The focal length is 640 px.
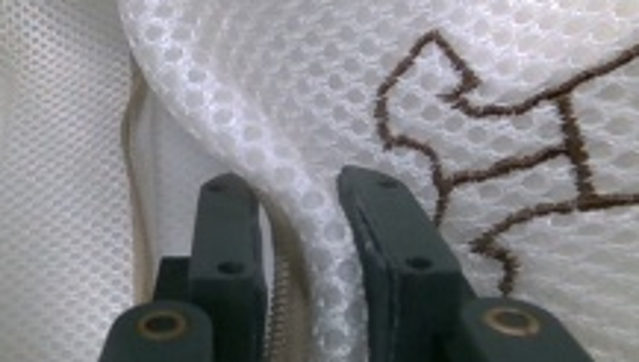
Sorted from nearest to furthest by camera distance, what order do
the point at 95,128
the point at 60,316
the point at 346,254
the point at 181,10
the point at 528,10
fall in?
the point at 346,254
the point at 181,10
the point at 528,10
the point at 60,316
the point at 95,128

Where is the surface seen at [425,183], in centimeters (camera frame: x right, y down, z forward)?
(2.2, 0.1, 14.2)

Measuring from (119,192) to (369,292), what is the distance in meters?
0.13

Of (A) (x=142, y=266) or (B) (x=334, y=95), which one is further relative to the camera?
(A) (x=142, y=266)

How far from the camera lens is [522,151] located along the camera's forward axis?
0.13m

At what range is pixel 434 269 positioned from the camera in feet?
0.27

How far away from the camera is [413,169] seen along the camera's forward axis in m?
0.14

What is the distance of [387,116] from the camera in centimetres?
14.4

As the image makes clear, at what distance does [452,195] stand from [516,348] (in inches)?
2.81

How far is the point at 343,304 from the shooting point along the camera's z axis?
9.1 centimetres

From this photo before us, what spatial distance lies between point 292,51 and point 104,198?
8.8 centimetres

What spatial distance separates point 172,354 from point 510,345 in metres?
0.04

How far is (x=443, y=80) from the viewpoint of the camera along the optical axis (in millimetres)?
141

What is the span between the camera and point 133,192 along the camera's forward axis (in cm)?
19.4

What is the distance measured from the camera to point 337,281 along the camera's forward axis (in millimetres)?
92

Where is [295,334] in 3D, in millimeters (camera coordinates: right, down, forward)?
(-4, 22, 91)

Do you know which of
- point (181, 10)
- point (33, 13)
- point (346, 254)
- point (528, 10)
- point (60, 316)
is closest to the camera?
point (346, 254)

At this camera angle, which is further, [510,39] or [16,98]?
[16,98]

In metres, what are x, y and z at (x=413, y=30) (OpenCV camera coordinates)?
(0.020, -0.032, 0.142)

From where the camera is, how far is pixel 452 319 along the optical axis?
80mm

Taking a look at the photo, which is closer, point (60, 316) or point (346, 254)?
point (346, 254)
